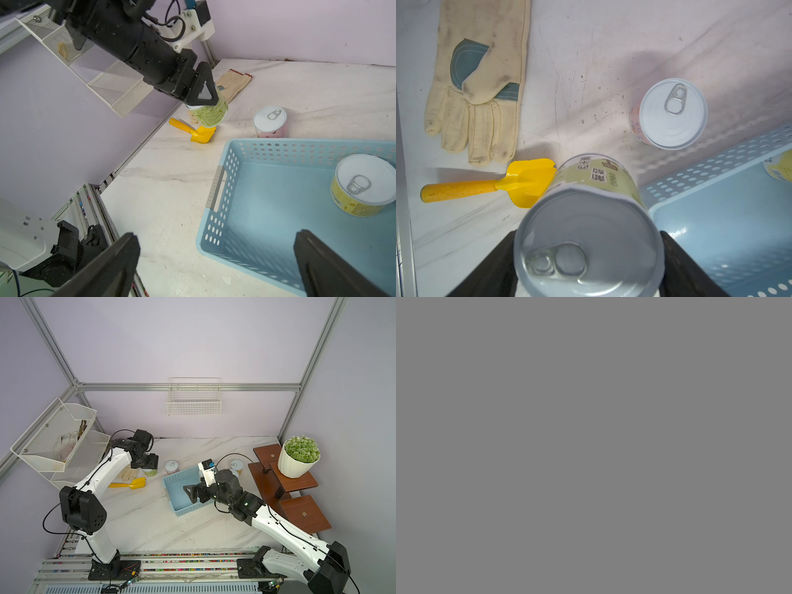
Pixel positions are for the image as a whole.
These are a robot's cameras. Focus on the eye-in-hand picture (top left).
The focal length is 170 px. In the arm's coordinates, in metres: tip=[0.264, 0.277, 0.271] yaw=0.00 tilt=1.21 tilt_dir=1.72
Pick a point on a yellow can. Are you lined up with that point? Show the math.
Yellow can: at (366, 185)
Going straight down, the gripper lands at: (265, 275)
Error right in the image ≈ 0.161 m
Error up in the image ≈ 0.097 m
Image right, in the arm's axes = (cos(yaw), sin(yaw)) = (cos(0.00), sin(0.00)) = (1.000, 0.000)
Image up, in the arm's axes = (-sin(yaw), cos(yaw)) = (0.000, 1.000)
Move = error right · image right + error up · image up = 0.161 · (1.000, 0.000) + 0.097 · (0.000, 1.000) = (0.161, 0.097) m
Goal = tip + move = (0.264, 0.277) + (0.161, 0.097) = (0.425, 0.374) m
Length of the move = √(0.161² + 0.097²) = 0.188 m
Lined up (within 0.02 m)? 0.188 ≥ 0.02, so no
